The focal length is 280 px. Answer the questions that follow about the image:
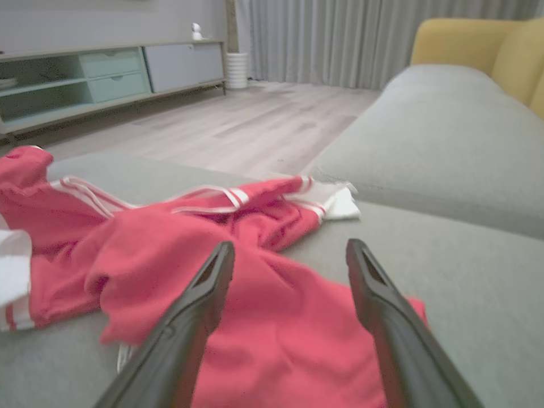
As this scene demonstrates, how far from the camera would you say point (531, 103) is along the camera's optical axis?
1096mm

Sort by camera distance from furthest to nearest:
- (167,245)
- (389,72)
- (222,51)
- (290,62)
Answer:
(290,62) → (389,72) → (222,51) → (167,245)

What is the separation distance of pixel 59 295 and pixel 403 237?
0.292 meters

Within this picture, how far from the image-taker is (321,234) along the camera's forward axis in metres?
0.269

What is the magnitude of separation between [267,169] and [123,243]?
47.38 inches

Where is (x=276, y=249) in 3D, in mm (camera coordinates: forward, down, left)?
(234, 39, -4)

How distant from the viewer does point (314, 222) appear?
264 millimetres

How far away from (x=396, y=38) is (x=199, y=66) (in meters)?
2.073

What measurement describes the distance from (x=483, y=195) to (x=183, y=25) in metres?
3.172

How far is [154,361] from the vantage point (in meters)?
0.061

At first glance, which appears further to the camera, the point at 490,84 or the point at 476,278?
the point at 490,84

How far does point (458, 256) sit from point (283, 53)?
154.78 inches

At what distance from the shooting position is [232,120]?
2147 mm

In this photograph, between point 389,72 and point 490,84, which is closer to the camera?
point 490,84

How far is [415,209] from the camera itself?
44.5 cm

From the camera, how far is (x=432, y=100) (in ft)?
2.870

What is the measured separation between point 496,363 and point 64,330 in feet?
0.915

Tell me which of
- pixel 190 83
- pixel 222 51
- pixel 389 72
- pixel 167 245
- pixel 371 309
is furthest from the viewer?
pixel 389 72

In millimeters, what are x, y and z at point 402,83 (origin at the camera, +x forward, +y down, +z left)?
(1331, -573, -617)

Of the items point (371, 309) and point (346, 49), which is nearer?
point (371, 309)

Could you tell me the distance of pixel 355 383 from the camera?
5.24 inches

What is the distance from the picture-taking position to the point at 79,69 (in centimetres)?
181.2

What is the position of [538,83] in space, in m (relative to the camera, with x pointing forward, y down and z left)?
(1.075, -0.494, -1.082)
